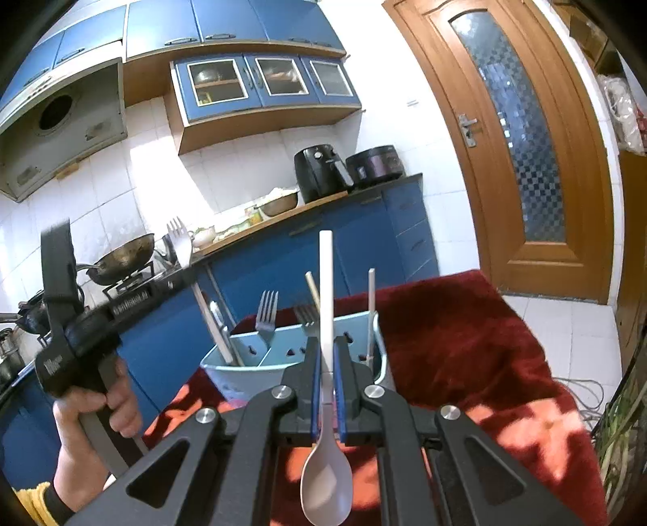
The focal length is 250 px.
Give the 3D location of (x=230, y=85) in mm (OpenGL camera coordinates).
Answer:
(-425, 885, -808)

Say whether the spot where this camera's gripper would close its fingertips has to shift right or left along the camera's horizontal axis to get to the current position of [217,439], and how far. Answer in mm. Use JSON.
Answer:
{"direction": "left", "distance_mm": 34}

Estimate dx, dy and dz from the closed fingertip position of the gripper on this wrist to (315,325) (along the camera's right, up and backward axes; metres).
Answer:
(-0.010, -0.008, -0.114)

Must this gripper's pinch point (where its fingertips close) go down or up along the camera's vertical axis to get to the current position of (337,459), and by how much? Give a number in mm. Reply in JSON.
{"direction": "down", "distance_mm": 53}

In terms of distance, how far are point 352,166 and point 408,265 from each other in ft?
2.094

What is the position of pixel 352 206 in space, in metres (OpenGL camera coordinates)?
(0.120, 0.311, -1.008)

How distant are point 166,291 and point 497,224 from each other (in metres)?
1.428

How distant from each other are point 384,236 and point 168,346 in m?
0.997

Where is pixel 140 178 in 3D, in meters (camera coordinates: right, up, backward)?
(-0.883, 0.492, -0.875)

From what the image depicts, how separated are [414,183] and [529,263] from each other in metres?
0.805

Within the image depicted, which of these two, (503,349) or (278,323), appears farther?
(278,323)

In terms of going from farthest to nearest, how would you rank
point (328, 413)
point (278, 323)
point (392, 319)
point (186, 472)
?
point (278, 323), point (392, 319), point (328, 413), point (186, 472)

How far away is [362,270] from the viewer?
106.1cm

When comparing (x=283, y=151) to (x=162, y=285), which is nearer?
(x=162, y=285)

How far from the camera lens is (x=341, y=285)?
0.992 m

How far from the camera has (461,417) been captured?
0.062 meters

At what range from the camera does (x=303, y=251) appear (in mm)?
874

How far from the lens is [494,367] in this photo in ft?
0.701

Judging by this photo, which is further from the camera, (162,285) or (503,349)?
(503,349)

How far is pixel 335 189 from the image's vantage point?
3.822 ft

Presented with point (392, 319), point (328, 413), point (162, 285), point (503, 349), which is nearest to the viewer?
point (328, 413)

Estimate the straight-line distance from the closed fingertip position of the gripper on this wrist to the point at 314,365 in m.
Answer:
0.031

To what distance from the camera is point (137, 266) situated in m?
0.705

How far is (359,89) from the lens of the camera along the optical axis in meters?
1.233

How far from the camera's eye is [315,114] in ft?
3.971

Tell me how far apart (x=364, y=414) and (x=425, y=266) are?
56.94 inches

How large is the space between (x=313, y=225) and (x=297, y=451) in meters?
0.773
